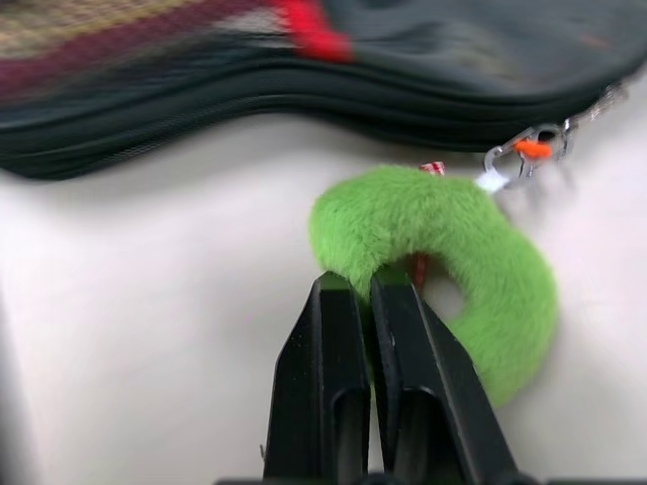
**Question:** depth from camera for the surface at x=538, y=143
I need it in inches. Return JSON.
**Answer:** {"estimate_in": 4.7}

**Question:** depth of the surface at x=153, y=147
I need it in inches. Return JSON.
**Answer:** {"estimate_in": 4.7}

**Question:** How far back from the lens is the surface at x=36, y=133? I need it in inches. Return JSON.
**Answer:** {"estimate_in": 4.1}

